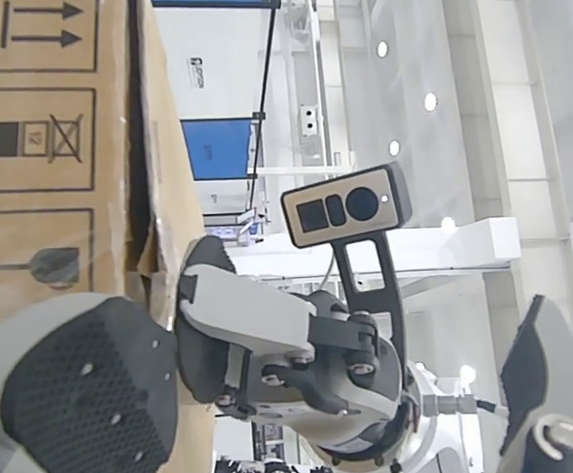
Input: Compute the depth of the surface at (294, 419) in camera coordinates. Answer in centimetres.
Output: Around 21 cm
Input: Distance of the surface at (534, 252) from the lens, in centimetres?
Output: Around 719 cm
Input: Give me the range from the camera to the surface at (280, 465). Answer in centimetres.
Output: Around 211 cm
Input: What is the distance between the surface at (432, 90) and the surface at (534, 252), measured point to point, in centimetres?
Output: Around 358 cm
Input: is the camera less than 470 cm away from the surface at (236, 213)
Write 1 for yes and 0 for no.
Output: 0
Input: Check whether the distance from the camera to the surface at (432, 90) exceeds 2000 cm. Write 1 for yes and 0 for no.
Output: 0
